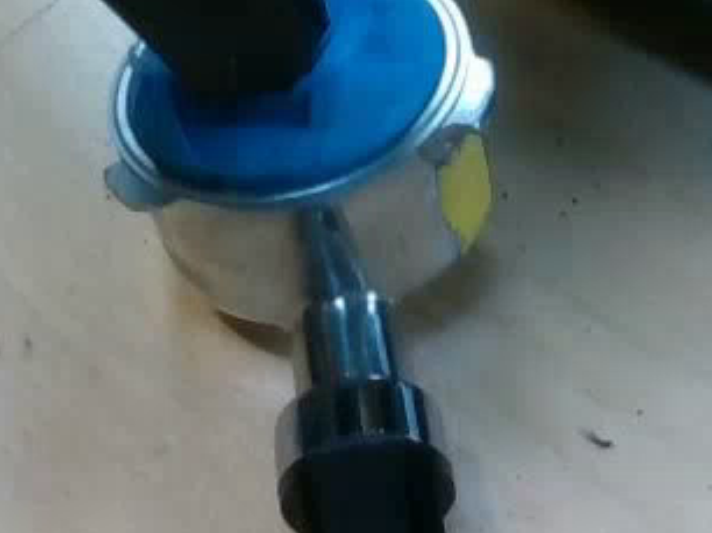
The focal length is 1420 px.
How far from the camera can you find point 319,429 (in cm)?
21.0

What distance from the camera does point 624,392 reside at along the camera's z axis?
240 mm

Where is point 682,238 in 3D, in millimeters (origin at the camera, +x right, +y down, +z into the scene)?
(59, -5, 259)

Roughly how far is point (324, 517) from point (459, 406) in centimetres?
4.5

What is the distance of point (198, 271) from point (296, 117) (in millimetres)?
34

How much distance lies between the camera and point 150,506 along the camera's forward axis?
22.9 centimetres

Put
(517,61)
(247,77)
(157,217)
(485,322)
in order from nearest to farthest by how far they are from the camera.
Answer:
(247,77)
(157,217)
(485,322)
(517,61)

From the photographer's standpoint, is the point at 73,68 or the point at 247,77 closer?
the point at 247,77

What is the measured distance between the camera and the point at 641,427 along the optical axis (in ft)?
0.774

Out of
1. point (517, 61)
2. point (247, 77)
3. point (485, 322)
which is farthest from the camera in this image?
point (517, 61)

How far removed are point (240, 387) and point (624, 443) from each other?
64 mm

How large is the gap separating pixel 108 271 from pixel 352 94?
68 millimetres

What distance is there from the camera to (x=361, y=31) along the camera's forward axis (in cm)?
21.8

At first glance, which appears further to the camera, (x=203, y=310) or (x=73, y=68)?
(x=73, y=68)

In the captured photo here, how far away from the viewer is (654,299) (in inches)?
9.89

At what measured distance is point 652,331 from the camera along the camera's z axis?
24.7 cm

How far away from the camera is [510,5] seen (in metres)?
0.297

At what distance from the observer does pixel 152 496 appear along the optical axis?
230mm

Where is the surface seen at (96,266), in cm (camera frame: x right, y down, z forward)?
(-4.8, 0.0, 25.9)

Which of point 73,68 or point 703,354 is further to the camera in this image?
point 73,68

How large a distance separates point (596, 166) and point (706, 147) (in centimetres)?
2.1

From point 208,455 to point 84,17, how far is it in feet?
0.365

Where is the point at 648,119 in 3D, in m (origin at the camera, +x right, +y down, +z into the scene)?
(0.056, -0.028, 0.277)
